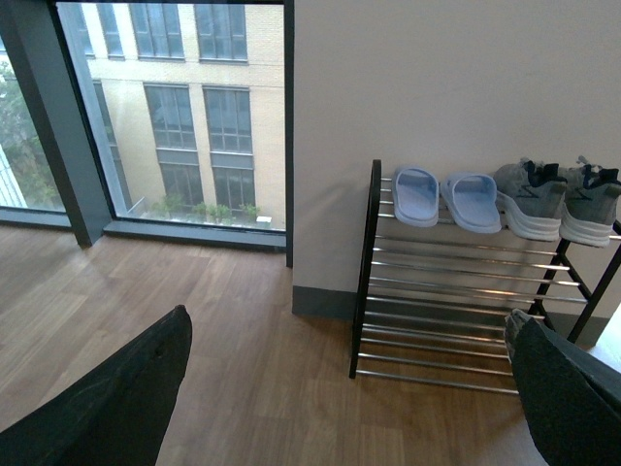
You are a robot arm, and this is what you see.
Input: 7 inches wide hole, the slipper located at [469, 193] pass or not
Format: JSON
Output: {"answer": true}
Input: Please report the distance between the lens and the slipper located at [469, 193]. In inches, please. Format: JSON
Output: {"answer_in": 30.6}
